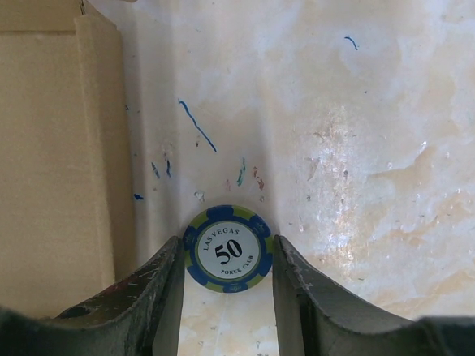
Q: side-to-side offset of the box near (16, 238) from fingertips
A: left by 9.3 centimeters
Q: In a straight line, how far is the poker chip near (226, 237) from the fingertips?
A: 0.4 centimeters
